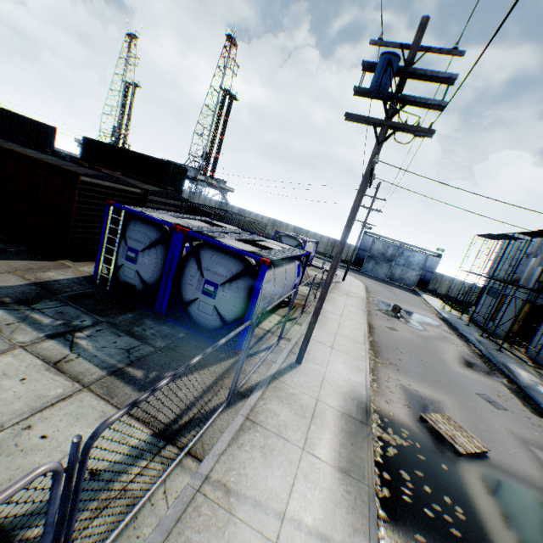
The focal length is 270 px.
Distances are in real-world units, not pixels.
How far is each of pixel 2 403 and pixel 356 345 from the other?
11047 millimetres

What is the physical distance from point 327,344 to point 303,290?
25.0 feet

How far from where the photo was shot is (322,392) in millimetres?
7668

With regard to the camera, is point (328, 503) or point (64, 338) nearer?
point (328, 503)

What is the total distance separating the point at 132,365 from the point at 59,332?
6.90ft

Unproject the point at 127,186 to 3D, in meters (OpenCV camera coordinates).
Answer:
(-7.13, -4.23, 13.47)

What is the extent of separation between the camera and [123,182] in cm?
1212

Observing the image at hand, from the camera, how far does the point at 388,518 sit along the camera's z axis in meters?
4.86

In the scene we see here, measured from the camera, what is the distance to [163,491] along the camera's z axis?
3.99 meters

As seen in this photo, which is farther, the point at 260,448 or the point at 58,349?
the point at 58,349

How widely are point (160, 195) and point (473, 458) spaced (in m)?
16.0

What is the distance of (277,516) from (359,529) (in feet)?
4.56

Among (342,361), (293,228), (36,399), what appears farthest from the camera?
(293,228)

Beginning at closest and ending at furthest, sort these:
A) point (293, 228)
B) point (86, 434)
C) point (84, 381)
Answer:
point (86, 434) → point (84, 381) → point (293, 228)

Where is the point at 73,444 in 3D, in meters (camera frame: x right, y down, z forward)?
(-1.52, 1.32, 2.08)

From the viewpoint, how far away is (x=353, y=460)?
5656mm

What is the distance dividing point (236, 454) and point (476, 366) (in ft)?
51.6

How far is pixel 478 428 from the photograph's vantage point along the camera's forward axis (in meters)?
8.82

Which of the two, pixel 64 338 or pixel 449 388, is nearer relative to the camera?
pixel 64 338

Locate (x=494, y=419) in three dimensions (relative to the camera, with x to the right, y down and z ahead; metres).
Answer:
(7.95, 5.29, 9.70)

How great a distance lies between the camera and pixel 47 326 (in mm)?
6738

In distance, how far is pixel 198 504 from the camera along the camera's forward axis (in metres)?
3.97

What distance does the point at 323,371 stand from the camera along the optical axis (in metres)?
8.83
